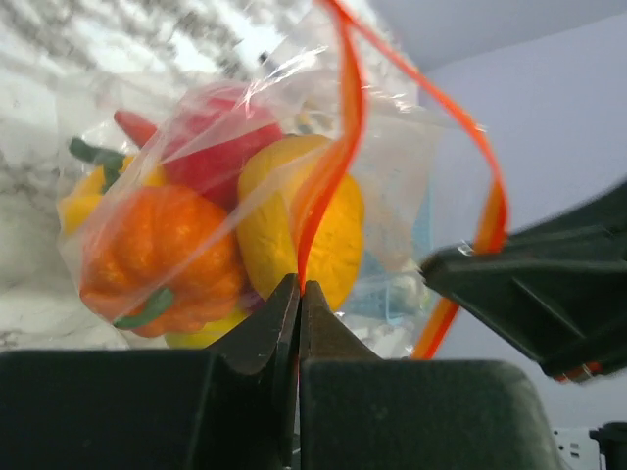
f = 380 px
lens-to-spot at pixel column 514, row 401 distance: 3.1 cm.
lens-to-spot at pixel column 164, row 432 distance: 3.0 cm.
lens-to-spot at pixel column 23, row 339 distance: 27.4 cm.
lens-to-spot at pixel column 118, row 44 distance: 33.9 cm.
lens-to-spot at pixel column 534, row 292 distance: 16.7 cm.
